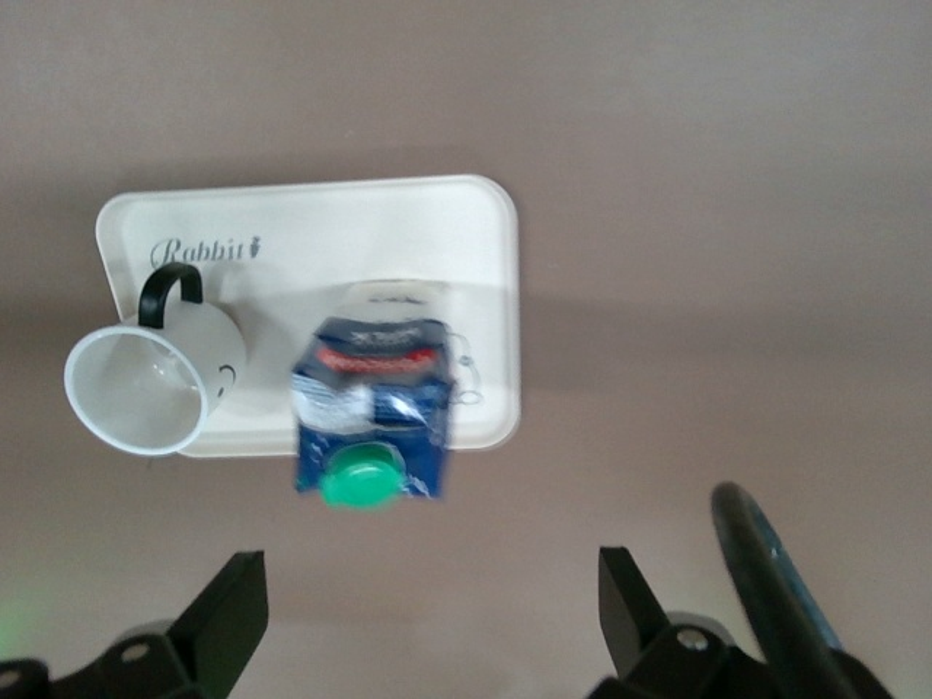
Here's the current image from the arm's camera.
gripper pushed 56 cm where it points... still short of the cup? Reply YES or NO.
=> NO
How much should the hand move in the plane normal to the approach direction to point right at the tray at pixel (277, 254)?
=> The gripper should go 13.2 cm left and 10.3 cm up.
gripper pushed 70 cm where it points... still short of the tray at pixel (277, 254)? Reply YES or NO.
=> NO
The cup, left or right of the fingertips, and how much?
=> 23.8 cm left to line up with the cup.
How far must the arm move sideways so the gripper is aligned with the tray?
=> Roughly 13.2 cm left.
